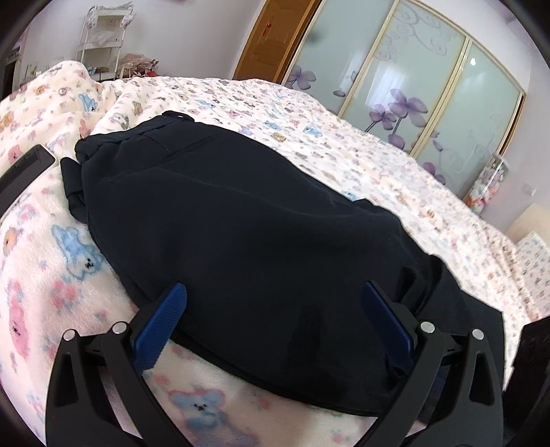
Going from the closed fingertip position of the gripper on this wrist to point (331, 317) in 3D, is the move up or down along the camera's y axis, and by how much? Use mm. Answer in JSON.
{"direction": "down", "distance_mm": 24}

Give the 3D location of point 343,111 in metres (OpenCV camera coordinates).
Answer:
(0.702, -1.157, 1.866)

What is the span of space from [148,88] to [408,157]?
4.288 ft

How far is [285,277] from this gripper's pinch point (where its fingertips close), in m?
0.009

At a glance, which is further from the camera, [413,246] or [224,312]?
[413,246]

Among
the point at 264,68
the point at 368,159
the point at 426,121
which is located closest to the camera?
the point at 368,159

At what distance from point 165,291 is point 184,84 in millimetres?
555

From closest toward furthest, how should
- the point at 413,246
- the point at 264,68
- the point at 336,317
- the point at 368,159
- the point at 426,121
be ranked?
the point at 336,317, the point at 413,246, the point at 368,159, the point at 426,121, the point at 264,68

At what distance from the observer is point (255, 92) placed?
0.628m

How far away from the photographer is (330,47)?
1557 mm

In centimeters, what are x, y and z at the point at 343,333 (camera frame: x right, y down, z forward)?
(4.3, 6.9, 11.7)

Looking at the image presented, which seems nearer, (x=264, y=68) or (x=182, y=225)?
(x=182, y=225)

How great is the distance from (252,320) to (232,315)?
0.037 feet

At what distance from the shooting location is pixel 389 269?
0.172 metres

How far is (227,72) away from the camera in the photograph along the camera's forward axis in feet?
8.480

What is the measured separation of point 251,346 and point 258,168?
152mm

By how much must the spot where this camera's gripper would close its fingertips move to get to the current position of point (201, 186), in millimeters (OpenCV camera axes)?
(-52, -62, 12)

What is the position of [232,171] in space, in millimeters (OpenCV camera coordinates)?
(-37, -47, 180)

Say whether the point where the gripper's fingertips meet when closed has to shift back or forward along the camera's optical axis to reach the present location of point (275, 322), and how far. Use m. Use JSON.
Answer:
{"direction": "back", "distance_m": 0.021}

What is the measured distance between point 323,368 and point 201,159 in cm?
18.8

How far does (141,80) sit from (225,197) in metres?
0.423

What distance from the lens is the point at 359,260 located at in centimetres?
16.0

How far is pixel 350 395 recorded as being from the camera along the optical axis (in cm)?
8.9

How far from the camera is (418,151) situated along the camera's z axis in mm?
1691

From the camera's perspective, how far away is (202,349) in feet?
0.294

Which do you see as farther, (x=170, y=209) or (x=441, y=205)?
(x=441, y=205)

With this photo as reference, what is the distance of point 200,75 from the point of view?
7.183 feet
